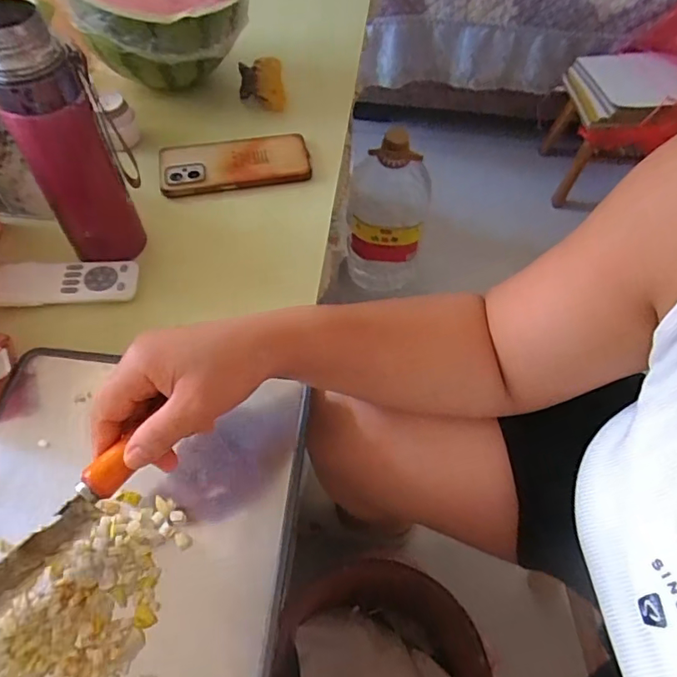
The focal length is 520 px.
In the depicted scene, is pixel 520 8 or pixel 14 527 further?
pixel 520 8

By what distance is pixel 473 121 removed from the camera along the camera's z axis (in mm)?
1339

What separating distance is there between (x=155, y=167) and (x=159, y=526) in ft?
1.31

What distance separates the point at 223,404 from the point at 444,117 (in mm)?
1236

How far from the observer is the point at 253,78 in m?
0.62

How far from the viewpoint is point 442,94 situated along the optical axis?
1306 millimetres

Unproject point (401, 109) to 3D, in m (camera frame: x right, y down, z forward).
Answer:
(0.160, -0.583, 1.325)

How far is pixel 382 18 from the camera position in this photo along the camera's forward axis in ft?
3.75

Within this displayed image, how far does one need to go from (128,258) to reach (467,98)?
3.633ft

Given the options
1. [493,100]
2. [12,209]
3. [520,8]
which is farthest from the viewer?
[493,100]

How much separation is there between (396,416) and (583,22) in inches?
45.37

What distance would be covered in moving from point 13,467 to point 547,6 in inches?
51.07

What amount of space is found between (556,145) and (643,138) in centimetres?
23.8

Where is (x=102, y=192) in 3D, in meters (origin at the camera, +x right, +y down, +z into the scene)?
(-0.203, -0.126, 0.447)

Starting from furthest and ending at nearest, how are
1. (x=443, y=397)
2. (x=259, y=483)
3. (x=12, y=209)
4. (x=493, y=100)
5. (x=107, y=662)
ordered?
(x=493, y=100)
(x=12, y=209)
(x=259, y=483)
(x=443, y=397)
(x=107, y=662)

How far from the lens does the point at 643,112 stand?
1.05 m

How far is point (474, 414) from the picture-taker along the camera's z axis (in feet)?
1.36

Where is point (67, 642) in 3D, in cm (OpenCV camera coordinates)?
(-16.5, 18.5, 31.7)

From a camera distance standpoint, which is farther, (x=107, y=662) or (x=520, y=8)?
(x=520, y=8)

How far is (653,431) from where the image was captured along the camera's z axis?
29.4 centimetres

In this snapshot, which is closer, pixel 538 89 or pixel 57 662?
pixel 57 662

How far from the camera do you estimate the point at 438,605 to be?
0.56 metres

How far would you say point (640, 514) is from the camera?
299 millimetres
